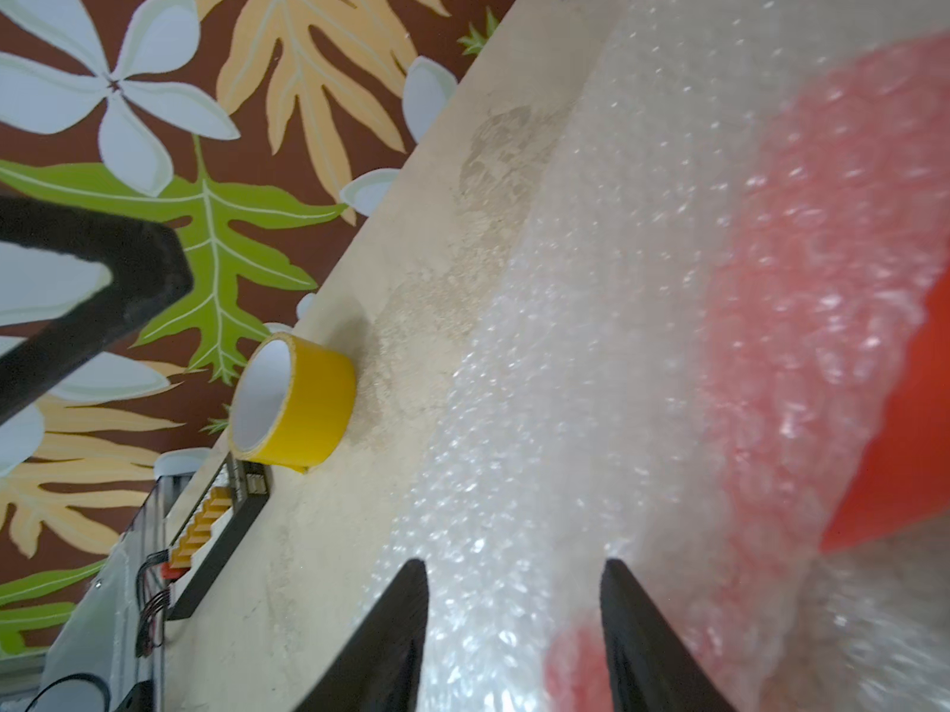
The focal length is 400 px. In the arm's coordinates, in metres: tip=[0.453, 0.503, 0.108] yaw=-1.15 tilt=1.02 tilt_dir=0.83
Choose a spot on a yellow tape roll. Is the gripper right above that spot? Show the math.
Yellow tape roll: at (294, 401)
Where the gripper would land: (632, 572)
Error right in the image ≈ -0.207 m
Error up in the image ≈ 0.093 m
Image right, in the arm's axes = (cos(yaw), sin(yaw)) = (cos(-1.15), sin(-1.15)) = (0.408, -0.913)
Image up, in the arm's axes = (-sin(yaw), cos(yaw)) = (0.913, 0.408)
Move = error right × image right + error up × image up = -0.207 × (0.408, -0.913) + 0.093 × (0.913, 0.408) = (0.000, 0.227) m
Goal = tip + move = (0.453, 0.503) + (0.000, 0.227) = (0.453, 0.730) m
Distance to move = √(0.000² + 0.227²) = 0.227 m
Lined up (within 0.02 m)? 0.227 ≥ 0.02, so no
